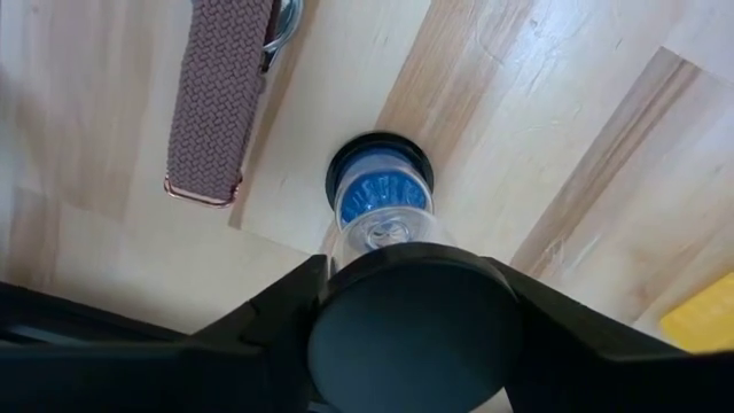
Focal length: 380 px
### Need depth of the hourglass seen at x=384, y=218 from the camera. Give it in m. Round it.
Roughly 0.11 metres.

### Need depth of the maroon braided strap seen at x=218, y=98 from the camera. Give it in m. Round it.
Roughly 0.13 metres.

### Is the arm lined up on the hourglass seen at x=384, y=218, give or take 0.04 metres? Reply YES or NO.
YES.

### Aligning with the maroon braided strap seen at x=218, y=98. Lateral correction? Vertical correction (m)? Round it.
Left 0.06 metres and up 0.05 metres.

